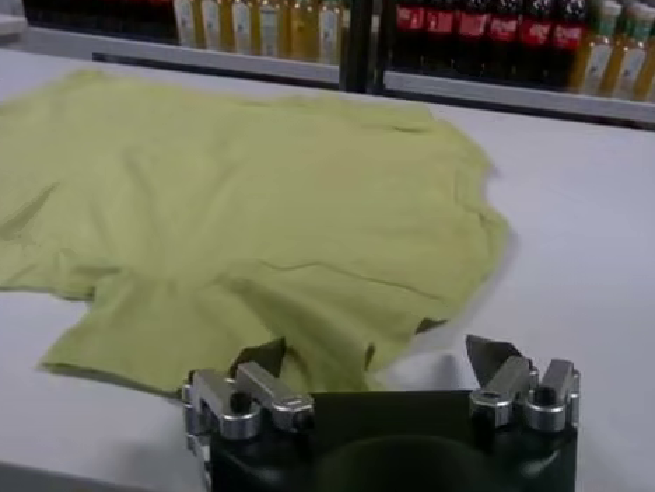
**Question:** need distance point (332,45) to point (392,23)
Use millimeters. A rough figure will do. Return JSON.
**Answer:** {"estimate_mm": 152}

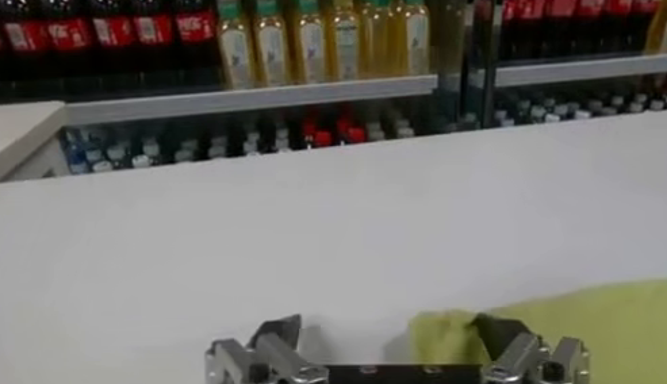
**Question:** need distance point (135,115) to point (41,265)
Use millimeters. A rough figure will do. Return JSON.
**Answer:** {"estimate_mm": 648}

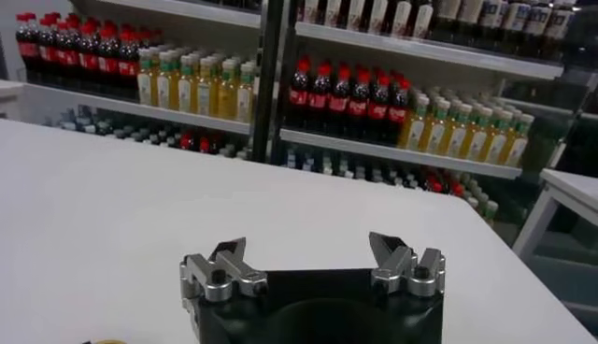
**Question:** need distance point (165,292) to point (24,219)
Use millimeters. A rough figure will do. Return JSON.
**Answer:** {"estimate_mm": 220}

